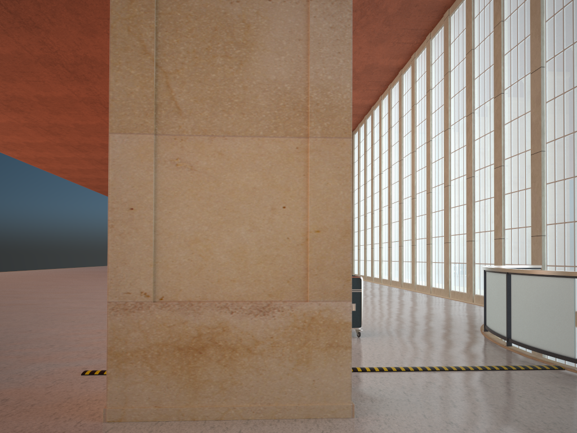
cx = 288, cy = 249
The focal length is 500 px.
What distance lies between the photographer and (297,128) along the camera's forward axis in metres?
6.31

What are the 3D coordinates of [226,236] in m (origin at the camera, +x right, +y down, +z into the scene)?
(-0.77, -0.16, 6.23)

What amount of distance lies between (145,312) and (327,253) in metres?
2.36

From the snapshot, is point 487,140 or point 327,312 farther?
point 487,140

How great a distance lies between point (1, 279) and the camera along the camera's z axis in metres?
43.6

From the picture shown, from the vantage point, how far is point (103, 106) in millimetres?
50998

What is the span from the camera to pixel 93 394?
7.27 metres

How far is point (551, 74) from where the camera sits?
20.2m

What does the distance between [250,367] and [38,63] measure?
42.0 metres

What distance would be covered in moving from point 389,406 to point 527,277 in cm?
535

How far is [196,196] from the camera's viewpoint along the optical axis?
20.4 feet

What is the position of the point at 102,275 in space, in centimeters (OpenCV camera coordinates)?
(-2000, 282, 5370)

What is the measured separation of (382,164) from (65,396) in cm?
4279

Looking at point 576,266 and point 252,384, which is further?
point 576,266

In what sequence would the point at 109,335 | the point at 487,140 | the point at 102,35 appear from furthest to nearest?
the point at 102,35 → the point at 487,140 → the point at 109,335

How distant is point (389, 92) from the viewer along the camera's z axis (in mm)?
44347

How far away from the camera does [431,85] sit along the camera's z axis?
33.9 meters

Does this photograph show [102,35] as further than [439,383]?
Yes

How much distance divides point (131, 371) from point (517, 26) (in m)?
23.9

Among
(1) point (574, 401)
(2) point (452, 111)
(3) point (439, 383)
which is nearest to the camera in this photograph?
(1) point (574, 401)

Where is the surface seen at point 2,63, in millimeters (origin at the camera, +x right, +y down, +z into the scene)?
(-22789, -14752, 39737)

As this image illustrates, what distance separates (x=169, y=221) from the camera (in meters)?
6.19

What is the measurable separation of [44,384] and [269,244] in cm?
448
